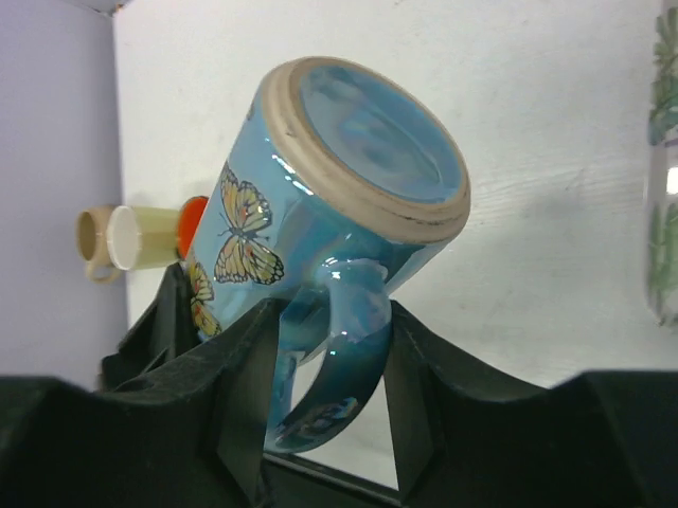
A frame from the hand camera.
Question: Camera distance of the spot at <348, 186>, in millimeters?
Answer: Around 117 millimeters.

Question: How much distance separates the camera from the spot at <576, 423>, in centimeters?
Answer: Around 3.4 centimeters.

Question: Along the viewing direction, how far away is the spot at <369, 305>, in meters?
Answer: Around 0.117 meters.

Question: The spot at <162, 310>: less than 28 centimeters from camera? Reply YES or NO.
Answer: YES.

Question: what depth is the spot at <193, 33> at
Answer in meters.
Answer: Around 0.609 meters.

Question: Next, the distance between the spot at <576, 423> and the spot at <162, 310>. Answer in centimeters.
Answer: Around 19.0 centimeters.

